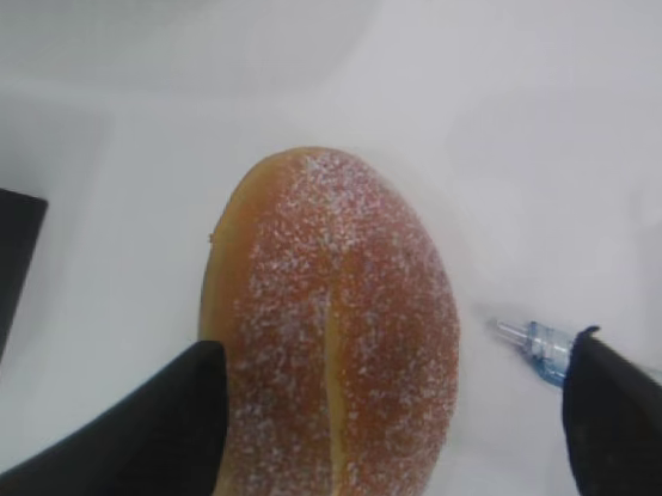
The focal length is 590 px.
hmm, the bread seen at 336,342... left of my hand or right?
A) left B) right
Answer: A
